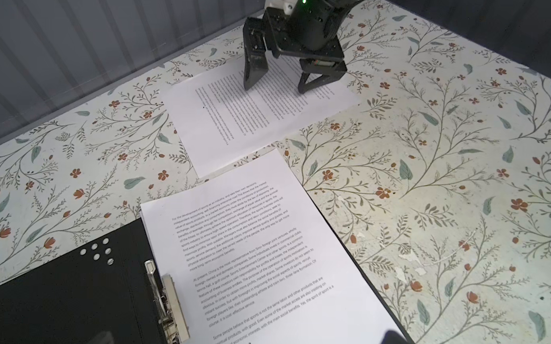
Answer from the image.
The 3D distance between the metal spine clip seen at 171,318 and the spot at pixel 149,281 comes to 6 cm.
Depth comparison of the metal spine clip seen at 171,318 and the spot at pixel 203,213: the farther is the spot at pixel 203,213.
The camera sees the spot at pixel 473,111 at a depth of 46 cm.
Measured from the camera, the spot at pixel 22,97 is 44 cm away.
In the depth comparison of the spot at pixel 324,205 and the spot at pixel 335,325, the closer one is the spot at pixel 335,325.
